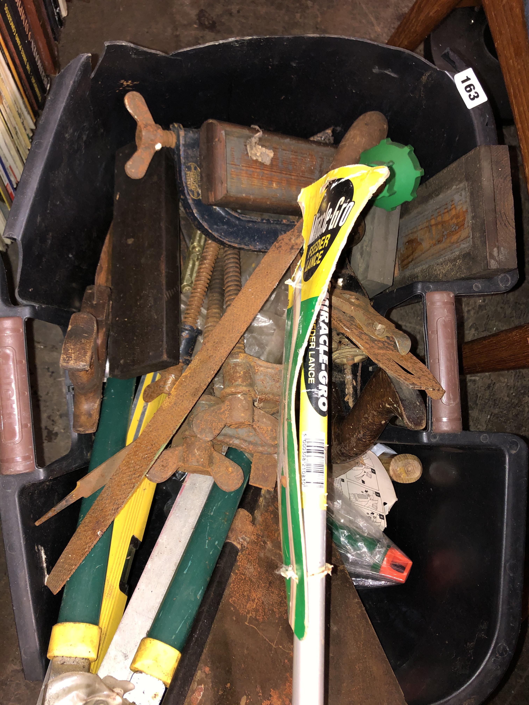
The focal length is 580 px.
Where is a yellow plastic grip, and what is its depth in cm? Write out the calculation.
Location: (75, 640)
Endpoints: (49, 641), (100, 639)
Size in pixels = √((100 - 49)² + (641 - 639)²) = 51 px
True size ≈ 4.3 cm
Depth = focal length × true size / size in pixels = 580 × 4.3 / 51 = 48.9 cm
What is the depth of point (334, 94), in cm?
62.6
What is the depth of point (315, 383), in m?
0.43
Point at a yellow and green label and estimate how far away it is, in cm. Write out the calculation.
Location: (302, 330)
Endpoints: (295, 633), (334, 171)
Size in pixels = √((334 - 295)² + (633 - 171)²) = 464 px
True size ≈ 32.8 cm
Depth = focal length × true size / size in pixels = 580 × 32.8 / 464 = 41.0 cm
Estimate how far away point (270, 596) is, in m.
0.57
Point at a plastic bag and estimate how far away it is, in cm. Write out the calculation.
Location: (364, 545)
Endpoints: (327, 494), (394, 584)
Size in pixels = √((394 - 327)² + (584 - 494)²) = 112 px
True size ≈ 11.9 cm
Depth = focal length × true size / size in pixels = 580 × 11.9 / 112 = 61.6 cm
